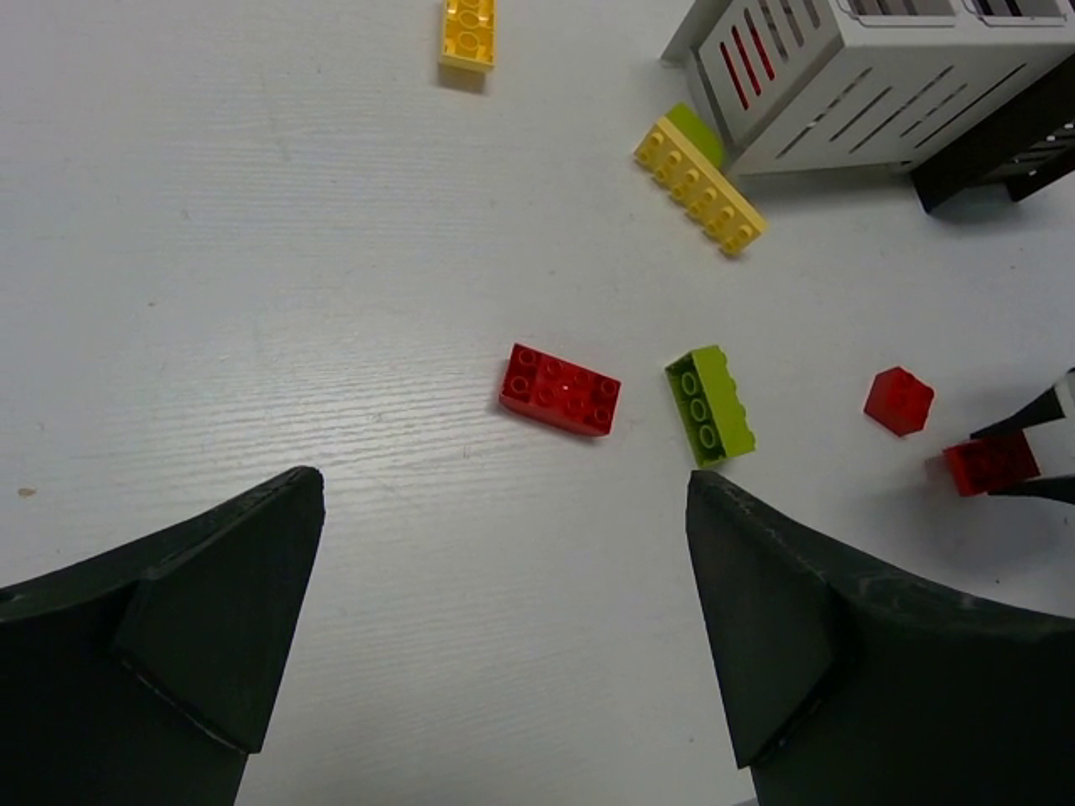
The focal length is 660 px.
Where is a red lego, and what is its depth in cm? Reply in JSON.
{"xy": [546, 390], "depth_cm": 35.0}
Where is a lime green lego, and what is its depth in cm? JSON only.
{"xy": [702, 387], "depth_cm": 37.2}
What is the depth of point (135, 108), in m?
0.348
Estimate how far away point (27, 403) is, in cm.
29.9
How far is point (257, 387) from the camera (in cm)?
33.0
